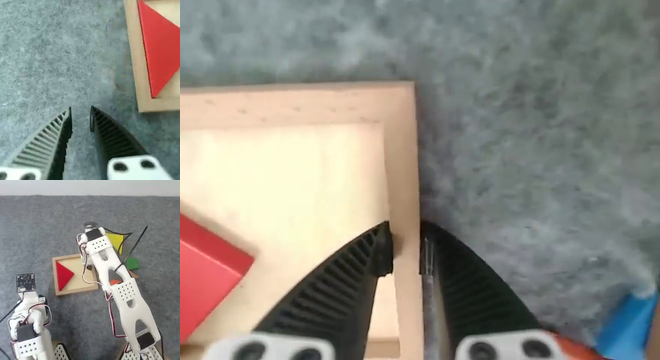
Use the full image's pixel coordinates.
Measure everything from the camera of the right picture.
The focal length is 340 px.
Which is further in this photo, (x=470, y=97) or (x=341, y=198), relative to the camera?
(x=341, y=198)

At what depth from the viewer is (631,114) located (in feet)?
0.34

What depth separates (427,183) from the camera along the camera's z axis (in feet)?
0.39

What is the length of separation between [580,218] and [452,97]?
0.208ft

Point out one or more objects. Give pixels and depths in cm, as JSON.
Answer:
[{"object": "tray", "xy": [403, 143], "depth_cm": 10.5}]

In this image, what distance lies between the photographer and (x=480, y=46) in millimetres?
96

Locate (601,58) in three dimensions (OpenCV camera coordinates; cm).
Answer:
(5.1, -3.5, 9.8)

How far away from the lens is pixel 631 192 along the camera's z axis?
0.390 ft

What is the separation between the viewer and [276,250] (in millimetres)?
138

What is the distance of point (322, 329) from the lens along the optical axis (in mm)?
78

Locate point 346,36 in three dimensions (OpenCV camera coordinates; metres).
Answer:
(-0.023, -0.041, 0.096)

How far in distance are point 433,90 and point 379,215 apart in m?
0.05

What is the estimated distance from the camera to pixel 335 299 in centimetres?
8.7

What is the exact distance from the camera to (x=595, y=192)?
0.12 m

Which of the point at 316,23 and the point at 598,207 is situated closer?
the point at 316,23

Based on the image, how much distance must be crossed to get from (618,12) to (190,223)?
0.16 meters

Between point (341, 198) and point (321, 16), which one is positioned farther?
point (341, 198)

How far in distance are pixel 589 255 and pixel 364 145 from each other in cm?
9.3
